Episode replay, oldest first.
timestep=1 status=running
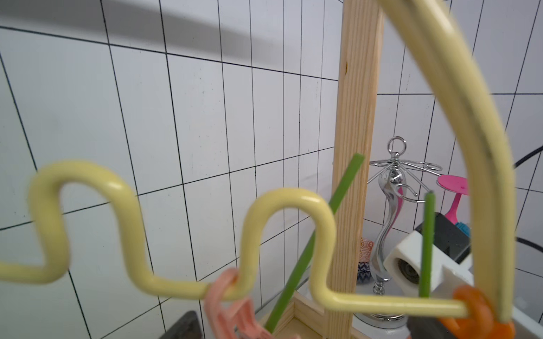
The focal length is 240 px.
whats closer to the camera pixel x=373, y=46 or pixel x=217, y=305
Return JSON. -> {"estimate": "pixel x=217, y=305"}
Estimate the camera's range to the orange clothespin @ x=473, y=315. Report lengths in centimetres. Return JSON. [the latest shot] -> {"estimate_cm": 7.1}
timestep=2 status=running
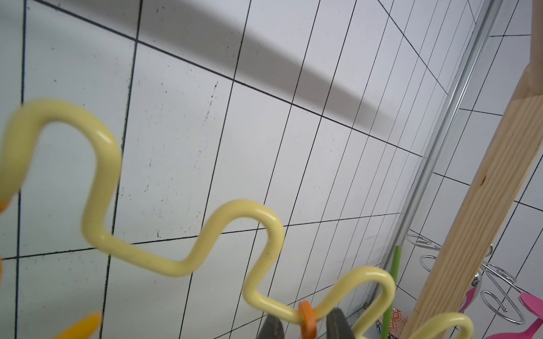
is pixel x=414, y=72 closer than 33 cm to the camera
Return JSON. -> {"estimate": false}
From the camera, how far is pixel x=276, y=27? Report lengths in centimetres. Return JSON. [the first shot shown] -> {"estimate_cm": 42.7}
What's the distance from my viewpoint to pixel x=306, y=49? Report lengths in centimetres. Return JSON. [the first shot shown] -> {"estimate_cm": 48.9}
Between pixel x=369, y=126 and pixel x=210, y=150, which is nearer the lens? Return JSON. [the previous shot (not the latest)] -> {"estimate": "pixel x=369, y=126"}
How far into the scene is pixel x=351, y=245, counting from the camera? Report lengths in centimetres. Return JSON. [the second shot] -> {"estimate_cm": 49.9}
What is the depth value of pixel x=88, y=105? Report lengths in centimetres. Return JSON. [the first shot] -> {"estimate_cm": 27.0}
